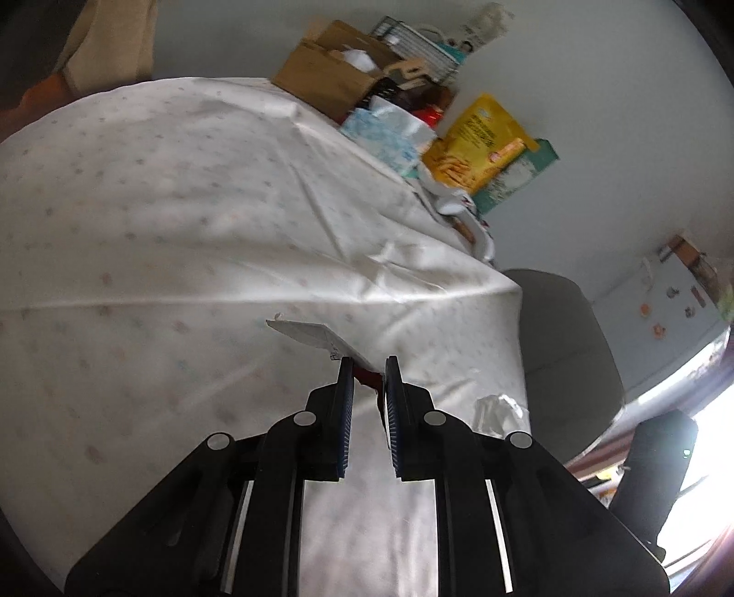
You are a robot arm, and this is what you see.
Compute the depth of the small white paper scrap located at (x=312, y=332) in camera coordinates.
128 mm.
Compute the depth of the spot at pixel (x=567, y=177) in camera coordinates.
763 mm.
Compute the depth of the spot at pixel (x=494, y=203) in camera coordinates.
840 mm.
